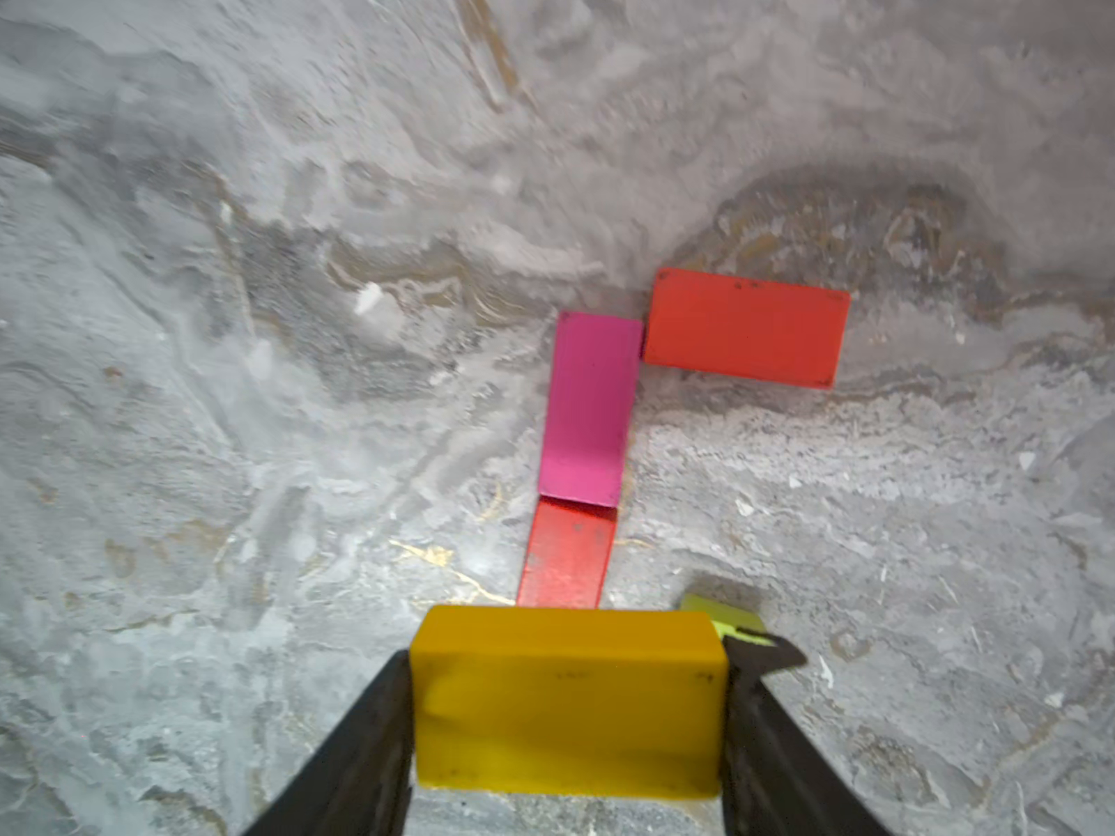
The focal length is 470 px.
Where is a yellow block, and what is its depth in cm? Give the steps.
Pixel: (559, 701)
Edges: (414, 698), (723, 706)
Span in pixels = √((723 - 414)² + (706 - 698)²) = 309 px
Actual span ≈ 5.5 cm
Depth = focal length × actual span / span in pixels = 470 × 5.5 / 309 = 8.4 cm
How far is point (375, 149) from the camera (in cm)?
16.6
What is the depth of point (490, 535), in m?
0.182
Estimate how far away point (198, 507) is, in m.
0.191
